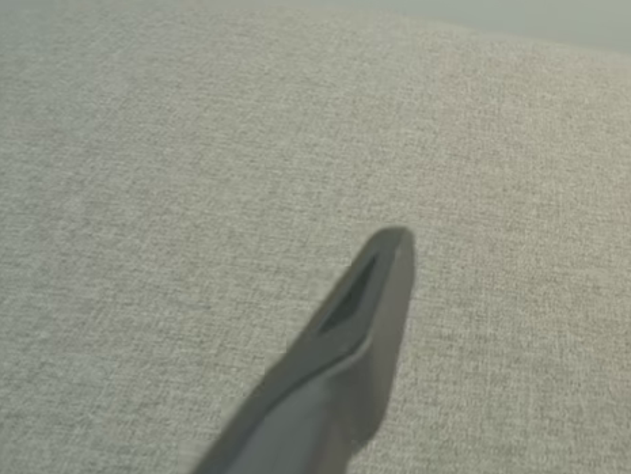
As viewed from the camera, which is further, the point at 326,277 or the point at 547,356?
the point at 326,277

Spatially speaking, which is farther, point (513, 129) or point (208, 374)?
point (513, 129)

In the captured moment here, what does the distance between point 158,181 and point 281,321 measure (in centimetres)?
9.1

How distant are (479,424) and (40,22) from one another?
0.35 m

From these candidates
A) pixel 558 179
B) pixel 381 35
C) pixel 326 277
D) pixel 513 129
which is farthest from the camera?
pixel 381 35

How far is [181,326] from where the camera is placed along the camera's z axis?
23.0 centimetres

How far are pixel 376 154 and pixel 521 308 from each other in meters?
0.11

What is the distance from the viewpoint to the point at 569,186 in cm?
27.6

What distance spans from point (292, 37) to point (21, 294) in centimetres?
22.2

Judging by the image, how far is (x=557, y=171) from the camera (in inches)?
11.25

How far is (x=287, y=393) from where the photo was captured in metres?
0.08

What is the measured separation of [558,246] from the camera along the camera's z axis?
0.809ft

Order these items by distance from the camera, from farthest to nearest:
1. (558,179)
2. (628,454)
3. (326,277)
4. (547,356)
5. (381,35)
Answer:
(381,35), (558,179), (326,277), (547,356), (628,454)

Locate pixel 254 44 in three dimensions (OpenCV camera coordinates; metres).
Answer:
(-0.031, -0.108, 0.390)

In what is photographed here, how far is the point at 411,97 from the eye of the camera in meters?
0.34

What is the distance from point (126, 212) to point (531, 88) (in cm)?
21.3

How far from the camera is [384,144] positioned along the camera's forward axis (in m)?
0.30

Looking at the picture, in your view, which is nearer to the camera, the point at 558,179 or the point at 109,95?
the point at 558,179

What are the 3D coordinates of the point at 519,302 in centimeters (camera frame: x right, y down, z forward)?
(7.1, 2.3, 22.6)

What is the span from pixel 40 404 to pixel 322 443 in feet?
0.53

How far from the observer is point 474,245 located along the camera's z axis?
0.821 ft

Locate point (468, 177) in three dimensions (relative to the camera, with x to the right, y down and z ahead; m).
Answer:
(0.066, -0.026, 0.283)

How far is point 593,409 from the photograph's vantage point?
0.633 feet
